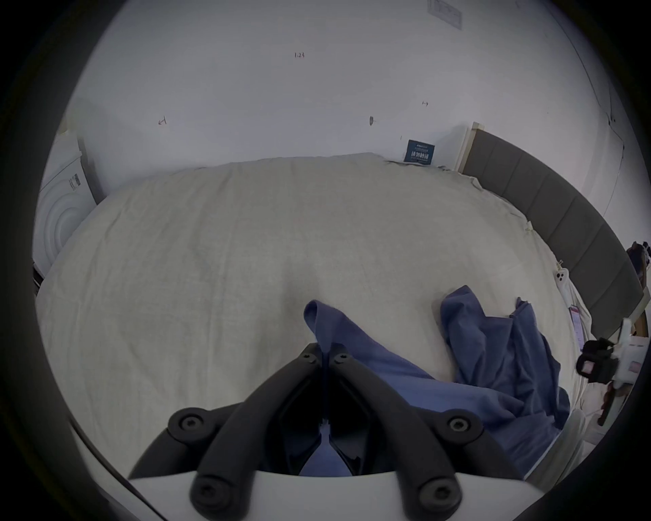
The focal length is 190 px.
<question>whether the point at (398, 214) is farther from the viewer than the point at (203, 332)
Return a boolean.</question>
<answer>true</answer>
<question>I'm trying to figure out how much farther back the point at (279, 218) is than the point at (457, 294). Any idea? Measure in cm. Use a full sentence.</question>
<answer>The additional distance from the camera to the point at (279, 218), beyond the point at (457, 294), is 13.1 cm.</answer>
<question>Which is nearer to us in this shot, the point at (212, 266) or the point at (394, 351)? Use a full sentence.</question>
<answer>The point at (212, 266) and the point at (394, 351) differ in depth, and the closer of them is the point at (394, 351).</answer>
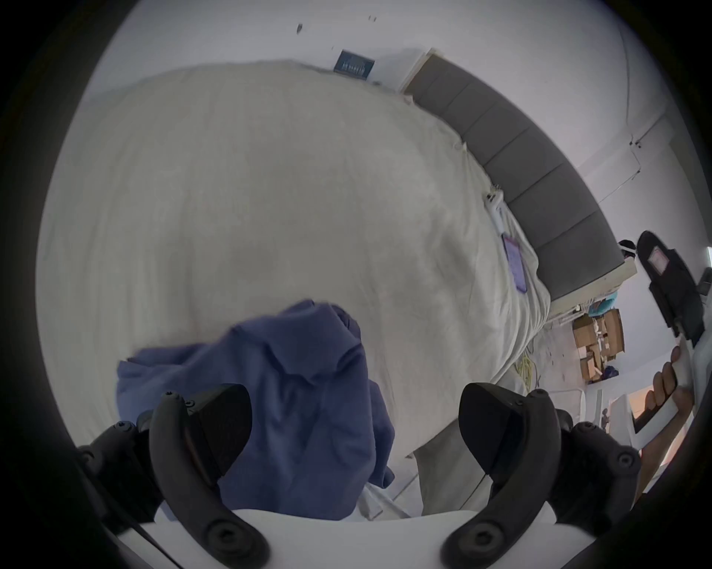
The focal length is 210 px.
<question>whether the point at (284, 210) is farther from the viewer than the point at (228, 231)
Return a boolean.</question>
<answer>true</answer>
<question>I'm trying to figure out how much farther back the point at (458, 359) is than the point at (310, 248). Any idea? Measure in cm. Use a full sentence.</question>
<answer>The additional distance from the camera to the point at (458, 359), beyond the point at (310, 248), is 4.0 cm.</answer>
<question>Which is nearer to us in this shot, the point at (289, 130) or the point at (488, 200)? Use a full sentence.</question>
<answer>The point at (289, 130) and the point at (488, 200) differ in depth, and the closer of them is the point at (289, 130).</answer>
